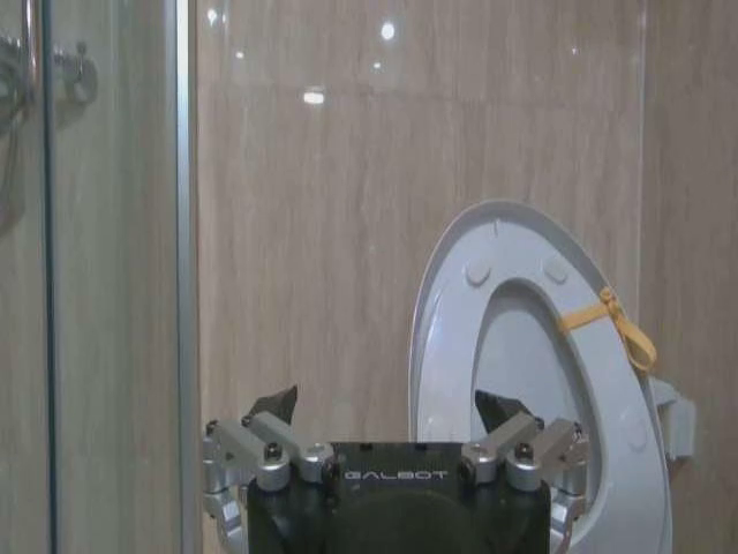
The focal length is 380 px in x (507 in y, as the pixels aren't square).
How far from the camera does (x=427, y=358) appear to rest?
55.1 centimetres

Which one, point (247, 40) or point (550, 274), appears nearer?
point (550, 274)

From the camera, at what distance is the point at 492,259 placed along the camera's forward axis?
60.1cm

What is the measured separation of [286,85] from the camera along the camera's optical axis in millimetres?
810

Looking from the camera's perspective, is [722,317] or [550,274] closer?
[550,274]

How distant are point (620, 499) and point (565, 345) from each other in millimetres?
178

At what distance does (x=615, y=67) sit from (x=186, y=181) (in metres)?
1.016

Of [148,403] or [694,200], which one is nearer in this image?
[148,403]

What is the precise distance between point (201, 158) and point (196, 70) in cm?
13.3

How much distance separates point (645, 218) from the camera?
0.913m

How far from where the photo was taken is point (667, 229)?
2.809ft

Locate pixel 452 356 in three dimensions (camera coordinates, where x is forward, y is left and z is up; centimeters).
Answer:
(55.4, -12.2, -8.4)

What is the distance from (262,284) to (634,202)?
911mm

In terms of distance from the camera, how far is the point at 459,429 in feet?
1.708

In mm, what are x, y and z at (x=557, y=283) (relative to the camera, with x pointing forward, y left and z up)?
(598, -301, -4)

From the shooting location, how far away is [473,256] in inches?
23.66

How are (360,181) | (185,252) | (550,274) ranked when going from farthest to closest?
(360,181) > (185,252) > (550,274)

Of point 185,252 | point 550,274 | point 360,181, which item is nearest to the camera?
point 550,274

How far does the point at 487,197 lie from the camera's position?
873 mm

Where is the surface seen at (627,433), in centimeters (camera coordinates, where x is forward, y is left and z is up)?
(53.8, -37.6, -16.8)

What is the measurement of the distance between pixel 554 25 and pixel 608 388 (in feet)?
2.210

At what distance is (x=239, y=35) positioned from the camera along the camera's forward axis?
0.796 metres

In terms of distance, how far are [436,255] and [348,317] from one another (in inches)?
11.15
